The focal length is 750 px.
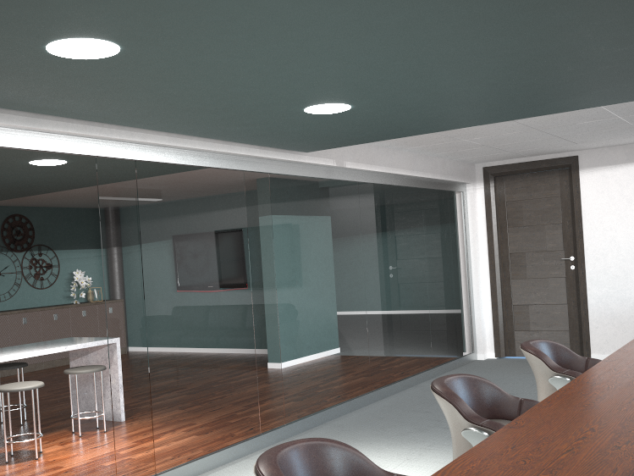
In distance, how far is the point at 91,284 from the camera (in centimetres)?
1104

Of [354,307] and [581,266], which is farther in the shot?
[581,266]

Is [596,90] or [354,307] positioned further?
[354,307]

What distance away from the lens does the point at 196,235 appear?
4.64 meters

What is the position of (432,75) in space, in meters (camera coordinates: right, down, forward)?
(0.51, -0.72, 3.35)

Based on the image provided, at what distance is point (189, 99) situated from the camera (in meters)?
3.50

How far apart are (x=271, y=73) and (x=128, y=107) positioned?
86 centimetres

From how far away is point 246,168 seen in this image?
16.7 ft

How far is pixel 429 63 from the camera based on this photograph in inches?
123

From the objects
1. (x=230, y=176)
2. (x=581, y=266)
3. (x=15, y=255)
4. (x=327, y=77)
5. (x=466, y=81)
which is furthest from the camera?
(x=15, y=255)

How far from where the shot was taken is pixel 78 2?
7.05 feet

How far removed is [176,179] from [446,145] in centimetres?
308

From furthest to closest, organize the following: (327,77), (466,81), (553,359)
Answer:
(553,359) > (466,81) > (327,77)

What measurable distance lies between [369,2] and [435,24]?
0.36 metres

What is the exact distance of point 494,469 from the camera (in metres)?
1.86

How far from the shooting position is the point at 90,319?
421 inches

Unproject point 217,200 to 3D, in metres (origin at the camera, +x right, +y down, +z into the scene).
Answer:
(-0.64, -0.24, 4.84)

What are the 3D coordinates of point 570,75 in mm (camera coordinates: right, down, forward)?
(1183, -757, 3536)

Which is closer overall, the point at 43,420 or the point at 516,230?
the point at 43,420

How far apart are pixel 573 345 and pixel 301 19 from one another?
645 cm

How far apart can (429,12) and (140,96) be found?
1.47 meters

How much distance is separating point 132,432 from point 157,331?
1.89ft

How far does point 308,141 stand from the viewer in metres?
5.02
